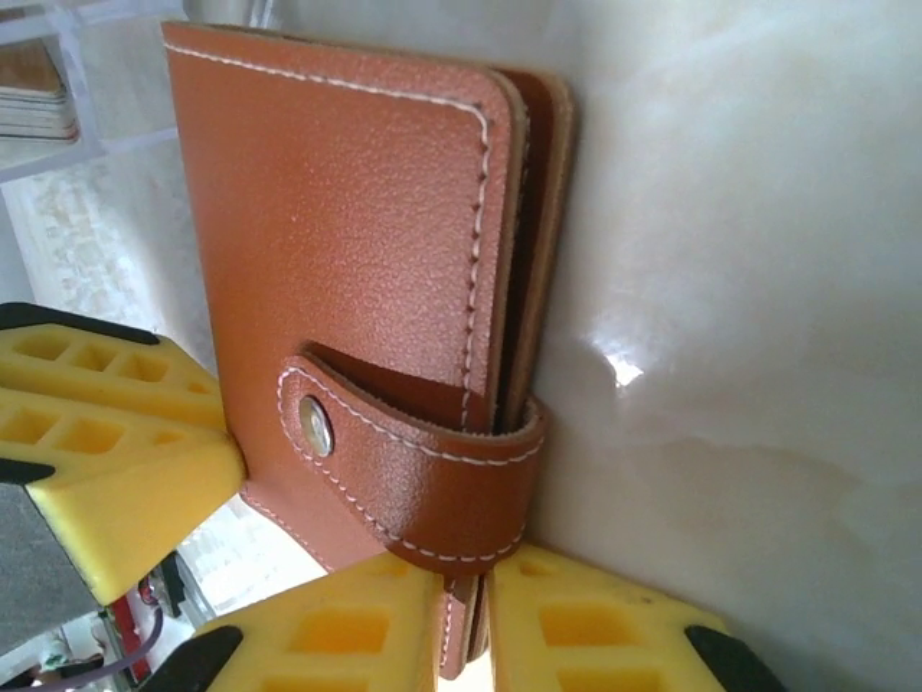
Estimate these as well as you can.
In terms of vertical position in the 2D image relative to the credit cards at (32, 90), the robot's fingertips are further down.
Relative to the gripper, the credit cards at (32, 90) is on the left.
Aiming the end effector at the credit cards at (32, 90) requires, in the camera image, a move up.
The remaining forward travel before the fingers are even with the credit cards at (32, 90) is 3.2 centimeters.
